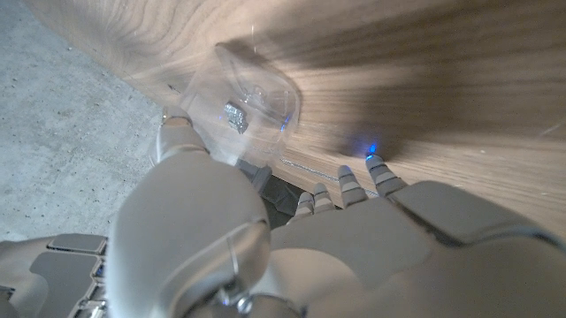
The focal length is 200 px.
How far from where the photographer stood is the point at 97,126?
2.262 ft

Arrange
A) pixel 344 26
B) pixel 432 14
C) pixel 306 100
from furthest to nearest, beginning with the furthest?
1. pixel 306 100
2. pixel 344 26
3. pixel 432 14

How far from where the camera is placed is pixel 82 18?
1.036ft

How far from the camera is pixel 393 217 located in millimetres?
64

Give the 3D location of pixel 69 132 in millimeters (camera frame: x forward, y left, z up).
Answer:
(656, 697, 96)

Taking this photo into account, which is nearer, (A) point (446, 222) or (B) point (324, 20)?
(A) point (446, 222)

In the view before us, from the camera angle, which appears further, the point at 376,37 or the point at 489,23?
the point at 376,37

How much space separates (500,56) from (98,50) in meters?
0.679

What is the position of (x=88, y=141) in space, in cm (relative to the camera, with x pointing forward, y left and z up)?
(68.7, 66.3, 7.2)

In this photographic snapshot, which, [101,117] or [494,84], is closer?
[494,84]

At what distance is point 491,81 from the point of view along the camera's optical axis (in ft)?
0.260

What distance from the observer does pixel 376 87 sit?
0.369 feet

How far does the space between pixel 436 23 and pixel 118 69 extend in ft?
2.328

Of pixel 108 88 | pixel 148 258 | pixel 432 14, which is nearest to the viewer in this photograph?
pixel 148 258

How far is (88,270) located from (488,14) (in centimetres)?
34.6

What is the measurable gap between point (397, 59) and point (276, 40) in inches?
2.78

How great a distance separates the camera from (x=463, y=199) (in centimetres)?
6.3

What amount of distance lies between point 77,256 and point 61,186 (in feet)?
2.307

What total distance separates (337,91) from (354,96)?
12 millimetres

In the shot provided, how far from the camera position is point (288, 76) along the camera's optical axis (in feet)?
0.485

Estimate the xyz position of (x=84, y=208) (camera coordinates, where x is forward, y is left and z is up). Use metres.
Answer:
(0.722, 0.712, -0.148)

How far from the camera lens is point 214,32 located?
0.153 metres

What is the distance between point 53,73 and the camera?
1.993 feet
